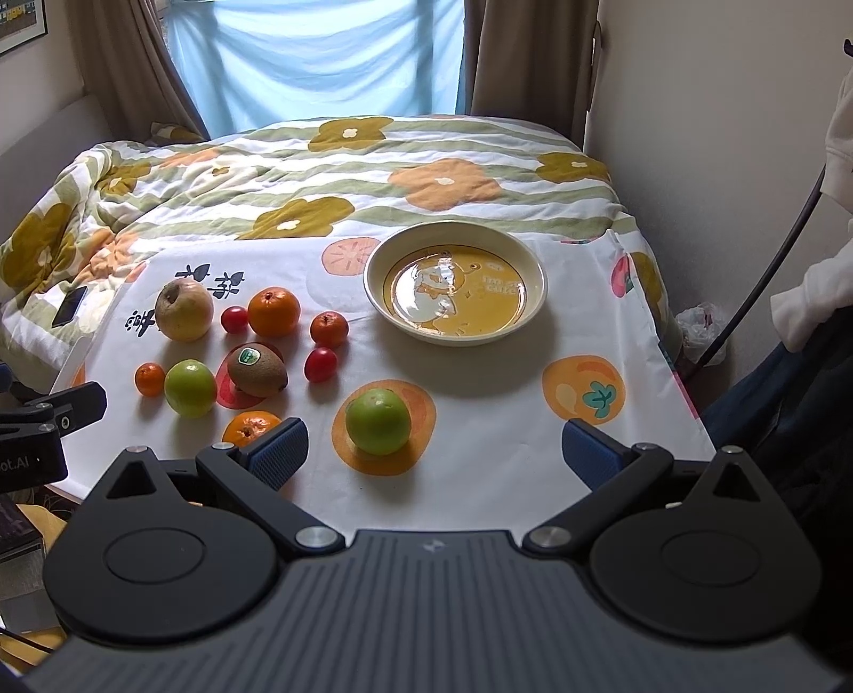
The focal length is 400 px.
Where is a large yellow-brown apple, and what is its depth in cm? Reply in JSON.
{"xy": [185, 304], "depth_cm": 36.5}
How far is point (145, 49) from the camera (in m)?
1.03
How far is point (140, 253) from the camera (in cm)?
83.6
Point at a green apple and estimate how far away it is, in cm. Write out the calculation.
Location: (377, 415)
Edge pixels: (363, 393), (393, 452)
Size in pixels = √((393 − 363)² + (452 − 393)²) = 66 px
Real size ≈ 5.3 cm
Depth = focal length × real size / size in pixels = 400 × 5.3 / 66 = 32.1 cm
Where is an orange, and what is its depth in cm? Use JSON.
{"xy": [273, 309], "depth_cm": 38.5}
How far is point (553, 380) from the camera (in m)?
0.38
